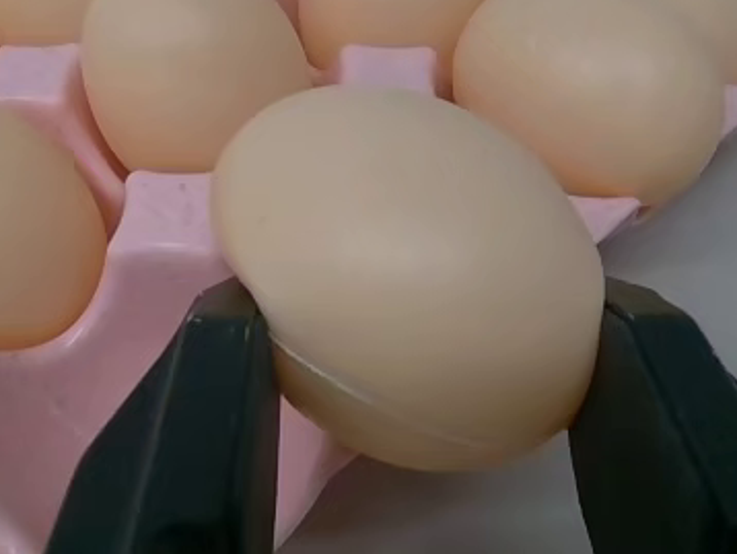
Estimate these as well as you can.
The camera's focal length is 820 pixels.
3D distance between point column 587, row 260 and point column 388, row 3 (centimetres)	8.2
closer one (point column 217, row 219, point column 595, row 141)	point column 217, row 219
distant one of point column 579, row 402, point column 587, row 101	point column 587, row 101
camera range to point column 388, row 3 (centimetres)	15.1
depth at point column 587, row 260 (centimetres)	9.0
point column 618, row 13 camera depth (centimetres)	13.2
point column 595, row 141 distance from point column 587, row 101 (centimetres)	0.6
